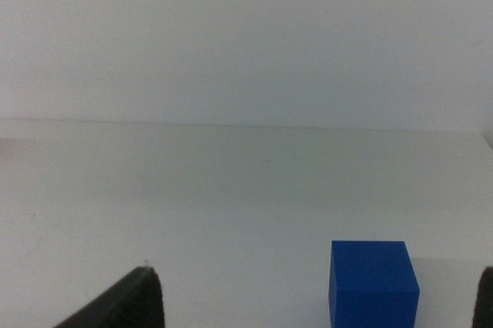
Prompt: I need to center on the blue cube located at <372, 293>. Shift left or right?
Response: right

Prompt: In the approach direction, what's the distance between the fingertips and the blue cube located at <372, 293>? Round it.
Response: ~0.16 metres

